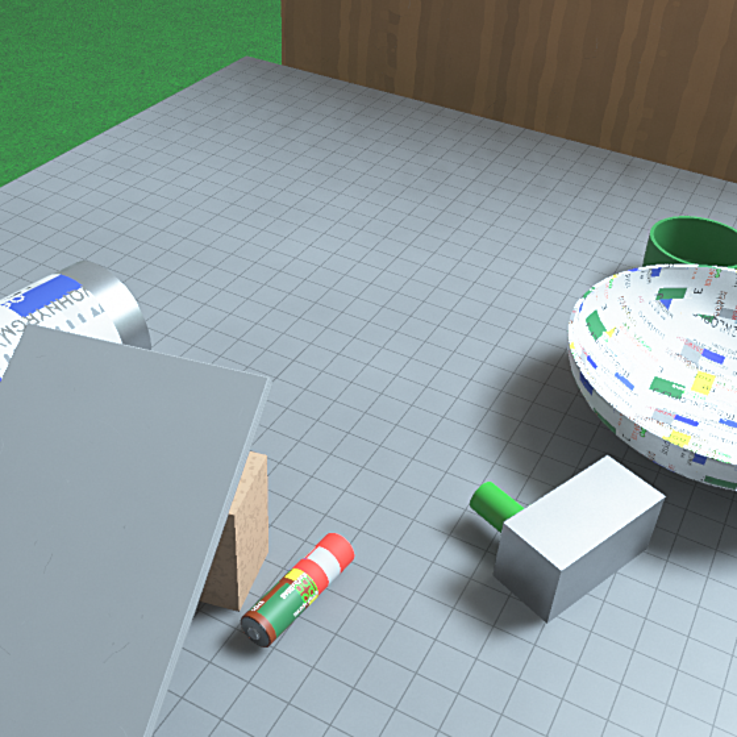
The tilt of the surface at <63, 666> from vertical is 62 deg.
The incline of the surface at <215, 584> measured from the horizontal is 90 deg.
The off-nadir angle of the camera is 52 deg.
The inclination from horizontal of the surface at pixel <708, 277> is 80 deg.
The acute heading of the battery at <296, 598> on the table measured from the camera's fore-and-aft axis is 33 deg.
